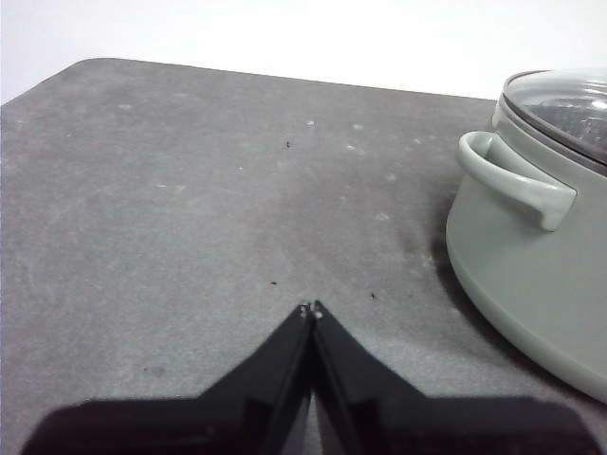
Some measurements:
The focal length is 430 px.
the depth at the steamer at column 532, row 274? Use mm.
243 millimeters.
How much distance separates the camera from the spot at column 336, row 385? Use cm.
Roughly 8.3 centimeters.
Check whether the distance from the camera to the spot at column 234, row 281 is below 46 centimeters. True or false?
True
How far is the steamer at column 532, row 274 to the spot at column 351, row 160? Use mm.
approx 286 millimeters
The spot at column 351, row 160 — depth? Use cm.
About 49.8 centimeters.
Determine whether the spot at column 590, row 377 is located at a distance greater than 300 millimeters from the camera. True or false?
False
